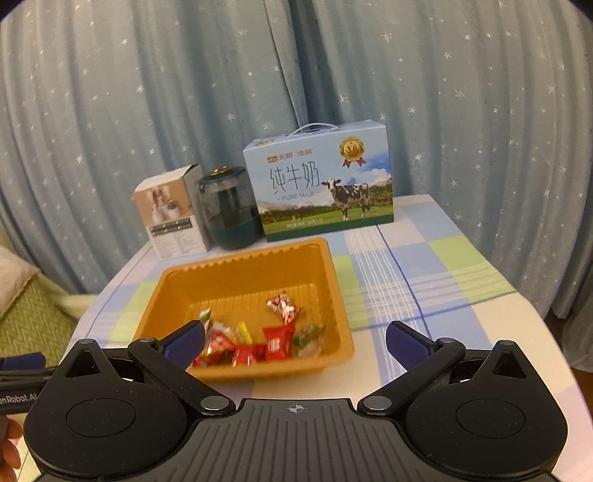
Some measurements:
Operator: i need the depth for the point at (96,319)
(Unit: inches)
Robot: It's roughly 18.0 inches from the lens.
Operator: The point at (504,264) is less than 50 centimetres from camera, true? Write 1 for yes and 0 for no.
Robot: 0
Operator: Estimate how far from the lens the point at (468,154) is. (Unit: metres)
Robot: 0.631 metres.
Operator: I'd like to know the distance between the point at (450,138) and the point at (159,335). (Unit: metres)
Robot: roughly 0.805 metres
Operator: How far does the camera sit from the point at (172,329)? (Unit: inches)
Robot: It's about 15.0 inches away.
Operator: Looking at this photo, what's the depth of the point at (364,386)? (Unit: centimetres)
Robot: Depth: 27.6 centimetres.
